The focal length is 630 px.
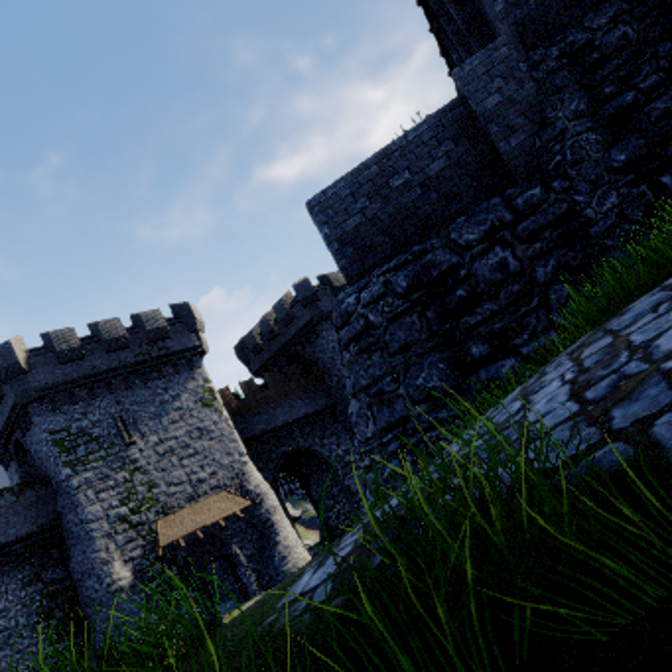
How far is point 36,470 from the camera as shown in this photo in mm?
33823

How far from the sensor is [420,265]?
1007 centimetres

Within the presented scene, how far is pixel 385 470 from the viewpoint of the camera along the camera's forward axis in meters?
9.21

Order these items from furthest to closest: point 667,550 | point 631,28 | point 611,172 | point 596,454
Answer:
point 631,28 > point 611,172 > point 596,454 > point 667,550

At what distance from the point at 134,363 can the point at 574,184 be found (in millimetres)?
30389

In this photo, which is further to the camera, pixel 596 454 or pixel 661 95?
pixel 661 95

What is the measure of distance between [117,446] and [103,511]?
3.44m

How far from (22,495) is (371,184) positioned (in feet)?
91.3

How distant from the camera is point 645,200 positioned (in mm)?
8909

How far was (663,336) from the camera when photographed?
9.82 ft

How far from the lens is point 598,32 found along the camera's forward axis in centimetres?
1004

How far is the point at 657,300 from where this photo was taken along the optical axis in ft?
12.7

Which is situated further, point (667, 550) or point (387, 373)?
point (387, 373)

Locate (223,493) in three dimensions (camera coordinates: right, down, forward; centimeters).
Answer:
(-621, 882, 3516)

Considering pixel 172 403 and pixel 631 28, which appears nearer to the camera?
pixel 631 28

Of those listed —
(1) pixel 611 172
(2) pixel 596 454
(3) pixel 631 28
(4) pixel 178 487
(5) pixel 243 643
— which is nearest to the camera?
(2) pixel 596 454

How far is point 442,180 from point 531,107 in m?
1.78

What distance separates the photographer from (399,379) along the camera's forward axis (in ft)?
30.8

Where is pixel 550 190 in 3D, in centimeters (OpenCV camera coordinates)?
(330, -222, 958)

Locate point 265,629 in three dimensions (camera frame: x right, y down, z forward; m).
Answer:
(-0.31, 1.31, 2.80)

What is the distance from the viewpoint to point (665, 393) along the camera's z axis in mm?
2364

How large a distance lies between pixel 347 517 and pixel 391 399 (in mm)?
36685

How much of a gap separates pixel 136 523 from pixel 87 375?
26.8 feet
